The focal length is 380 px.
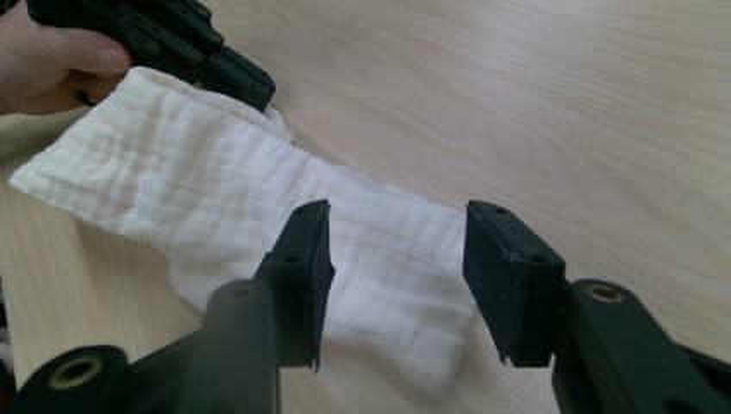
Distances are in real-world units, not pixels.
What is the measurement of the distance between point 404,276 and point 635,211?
101 millimetres

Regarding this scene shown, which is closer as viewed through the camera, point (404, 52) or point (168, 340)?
point (168, 340)

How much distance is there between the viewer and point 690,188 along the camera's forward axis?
0.507 feet

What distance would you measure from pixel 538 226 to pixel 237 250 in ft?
0.44

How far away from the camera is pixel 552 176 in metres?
0.17

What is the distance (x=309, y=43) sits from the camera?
29.5cm

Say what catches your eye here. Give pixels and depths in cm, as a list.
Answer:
- fabric (214, 188): 17.4 cm
- cloth (388, 259): 15.2 cm

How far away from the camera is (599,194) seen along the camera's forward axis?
6.41 inches

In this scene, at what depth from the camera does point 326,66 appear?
0.27m

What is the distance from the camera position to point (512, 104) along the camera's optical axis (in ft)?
0.68

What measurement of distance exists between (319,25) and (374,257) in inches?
9.16

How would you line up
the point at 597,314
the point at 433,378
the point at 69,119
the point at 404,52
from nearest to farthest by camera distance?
the point at 597,314
the point at 433,378
the point at 404,52
the point at 69,119

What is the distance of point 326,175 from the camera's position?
183mm

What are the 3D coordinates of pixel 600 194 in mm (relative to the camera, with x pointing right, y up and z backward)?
(103, 5, -163)

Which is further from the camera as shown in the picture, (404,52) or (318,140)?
(404,52)

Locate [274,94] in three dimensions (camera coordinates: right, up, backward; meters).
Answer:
(-0.063, 0.079, -0.265)

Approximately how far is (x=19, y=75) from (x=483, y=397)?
0.31 meters

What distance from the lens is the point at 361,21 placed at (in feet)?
0.97
